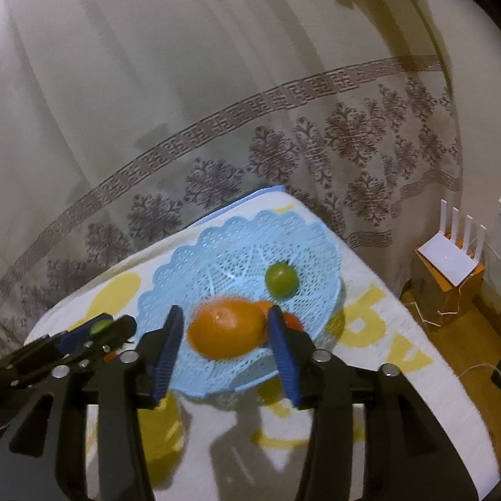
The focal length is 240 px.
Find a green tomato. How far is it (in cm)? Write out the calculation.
Position in the image: (280, 277)
Opposite edges: (277, 262), (285, 297)
Size in pixels = sqrt((285 - 277)^2 + (297 - 262)^2) = 36 px
Actual size: about 3.5 cm
Distance from the camera = focal length * actual size / size in pixels = 240 * 3.5 / 36 = 23.3 cm
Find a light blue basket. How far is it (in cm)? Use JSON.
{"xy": [229, 259], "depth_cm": 30.0}
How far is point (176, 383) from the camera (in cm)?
17.2
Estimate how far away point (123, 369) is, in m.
0.067
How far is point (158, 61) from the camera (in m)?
0.348
